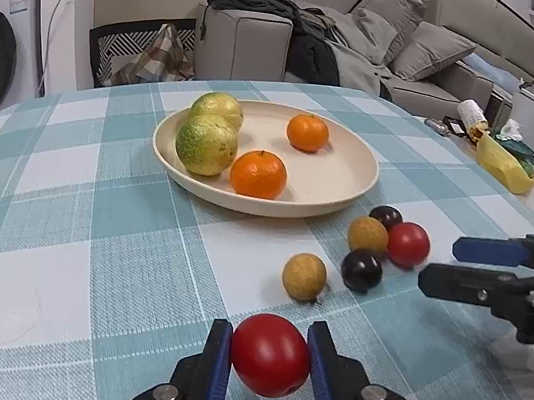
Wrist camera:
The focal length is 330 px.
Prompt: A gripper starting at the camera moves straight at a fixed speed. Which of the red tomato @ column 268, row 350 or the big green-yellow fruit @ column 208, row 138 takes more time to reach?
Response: the big green-yellow fruit

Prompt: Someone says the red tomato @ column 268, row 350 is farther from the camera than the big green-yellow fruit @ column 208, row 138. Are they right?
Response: no

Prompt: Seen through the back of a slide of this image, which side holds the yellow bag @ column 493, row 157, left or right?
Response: left

